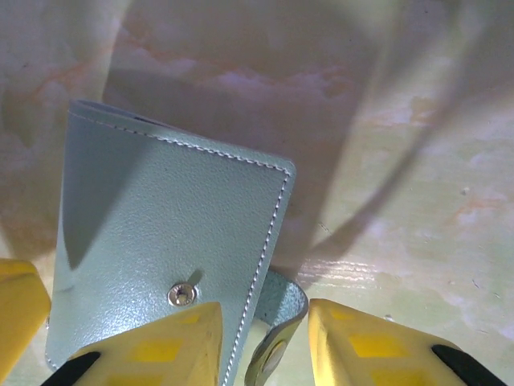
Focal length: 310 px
Does nudging the curled strap at <281, 310> toward the left edge of the picture mean closing in on the wallet at <169, 217> sideways?
Answer:
yes
From the camera's viewpoint, would 'go right of the curled strap at <281, 310>' be a good hint for finding the wallet at <169, 217>?
Answer:
no
